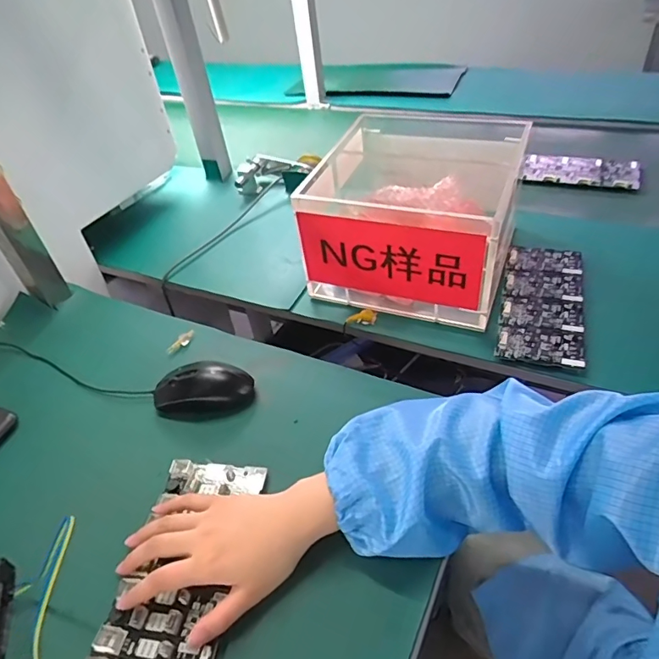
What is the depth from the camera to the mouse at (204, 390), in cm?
57.4
